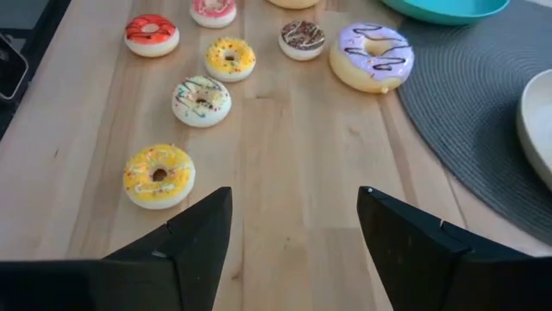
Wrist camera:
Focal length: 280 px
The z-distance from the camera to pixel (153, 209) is 19.6 centimetres.
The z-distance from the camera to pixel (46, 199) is 19.7 centimetres.
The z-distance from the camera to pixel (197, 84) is 24.0 centimetres.
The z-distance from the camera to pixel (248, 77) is 27.5 centimetres.
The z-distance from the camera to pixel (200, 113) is 22.6 centimetres.
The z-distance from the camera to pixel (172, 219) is 7.7 centimetres.
